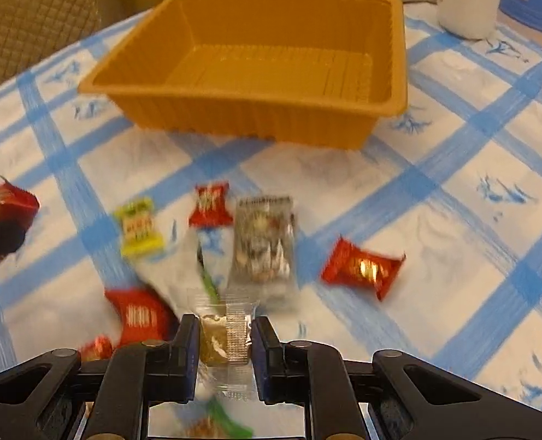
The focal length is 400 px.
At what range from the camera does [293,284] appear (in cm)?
24.7

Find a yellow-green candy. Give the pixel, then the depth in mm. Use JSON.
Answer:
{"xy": [139, 227], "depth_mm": 290}

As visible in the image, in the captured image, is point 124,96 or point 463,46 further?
point 463,46

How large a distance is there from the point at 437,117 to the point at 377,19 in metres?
0.13

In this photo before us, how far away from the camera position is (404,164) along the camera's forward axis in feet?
1.06

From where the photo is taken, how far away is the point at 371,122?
0.30 meters

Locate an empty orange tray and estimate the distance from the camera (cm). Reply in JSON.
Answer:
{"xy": [390, 69], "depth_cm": 30.2}

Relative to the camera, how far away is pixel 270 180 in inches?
12.69

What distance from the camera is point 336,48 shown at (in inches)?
16.89

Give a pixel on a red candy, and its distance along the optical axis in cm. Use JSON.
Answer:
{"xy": [363, 268], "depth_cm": 25.0}

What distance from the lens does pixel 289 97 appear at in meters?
0.28

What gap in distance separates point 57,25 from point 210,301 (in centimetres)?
109.8

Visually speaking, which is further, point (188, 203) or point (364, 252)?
point (188, 203)

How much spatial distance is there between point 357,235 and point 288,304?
0.234 feet

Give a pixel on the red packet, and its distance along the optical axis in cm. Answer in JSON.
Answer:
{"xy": [7, 203], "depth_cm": 18.8}

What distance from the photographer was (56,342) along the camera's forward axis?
25.0 centimetres

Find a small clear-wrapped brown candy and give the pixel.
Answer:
(223, 331)

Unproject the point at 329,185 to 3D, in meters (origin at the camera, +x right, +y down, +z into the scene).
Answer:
(0.045, -0.027, 0.315)

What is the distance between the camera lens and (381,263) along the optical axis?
9.95 inches

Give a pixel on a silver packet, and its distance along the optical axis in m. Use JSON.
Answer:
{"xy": [261, 249], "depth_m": 0.259}

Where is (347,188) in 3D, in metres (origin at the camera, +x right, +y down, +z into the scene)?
(0.059, -0.024, 0.312)

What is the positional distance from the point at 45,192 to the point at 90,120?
10.2cm
